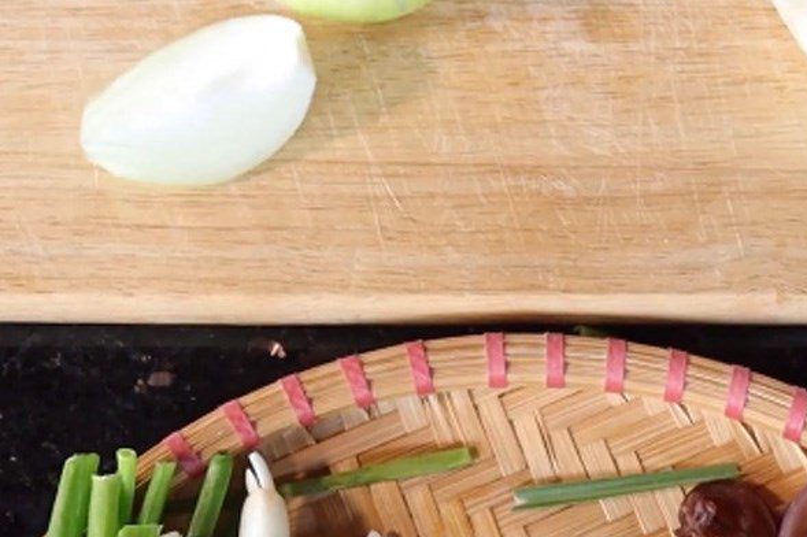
what length is the green onion piece at pixel (618, 486)
A rough figure will do. -> 0.06 m
What is the depth value of the green onion piece at pixel (618, 486)? A rough figure will do. -> 0.64 m
